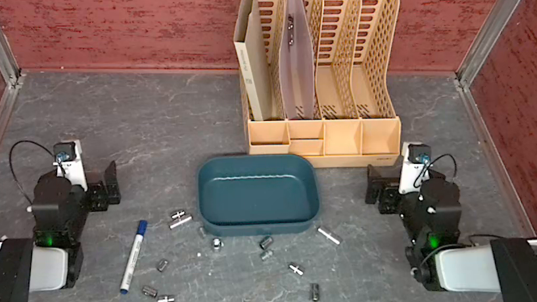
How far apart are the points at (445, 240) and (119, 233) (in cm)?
59.1
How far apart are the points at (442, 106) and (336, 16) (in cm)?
35.6
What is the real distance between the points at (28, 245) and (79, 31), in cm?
75.8
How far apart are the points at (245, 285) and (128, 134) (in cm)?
43.6
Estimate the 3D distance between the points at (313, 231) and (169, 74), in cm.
54.8
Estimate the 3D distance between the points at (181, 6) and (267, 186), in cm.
45.9
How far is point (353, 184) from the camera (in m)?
1.03
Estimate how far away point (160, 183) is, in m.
1.02
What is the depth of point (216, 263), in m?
0.91
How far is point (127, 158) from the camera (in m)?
1.06
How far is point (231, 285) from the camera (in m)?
0.89
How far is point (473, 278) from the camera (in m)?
0.62
